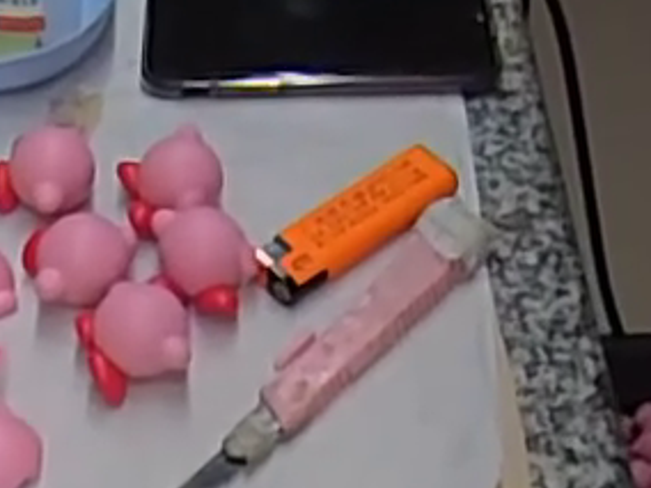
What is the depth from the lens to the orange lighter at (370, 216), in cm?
49.1
